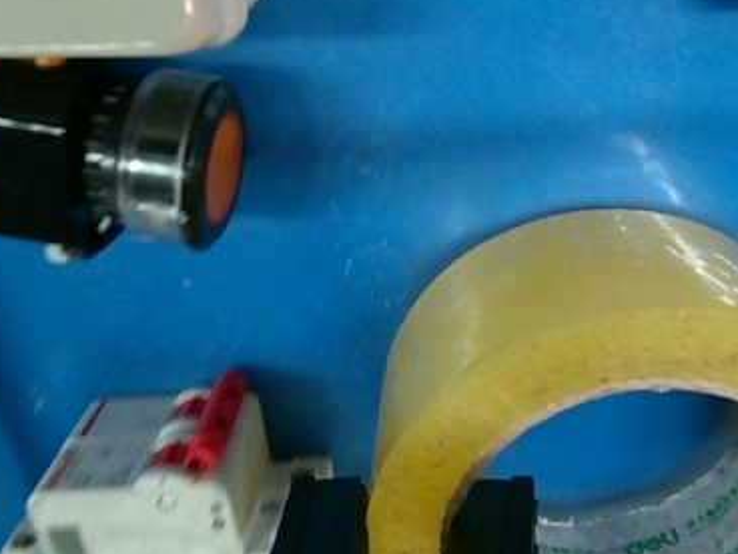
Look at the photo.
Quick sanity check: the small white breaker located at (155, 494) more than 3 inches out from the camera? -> yes
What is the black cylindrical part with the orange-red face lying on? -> It is lying on a blue surface.
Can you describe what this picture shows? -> A close view of a blue surface holding a roll of clear yellowish tape, a white circuit breaker with a red lever, and a black push-button-like part with an orange-red face, with two black gripper tips at the bottom edge.
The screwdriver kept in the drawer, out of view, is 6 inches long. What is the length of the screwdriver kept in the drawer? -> 6 inches
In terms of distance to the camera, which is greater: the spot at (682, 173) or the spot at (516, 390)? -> the spot at (682, 173)
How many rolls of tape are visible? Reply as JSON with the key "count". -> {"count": 1}
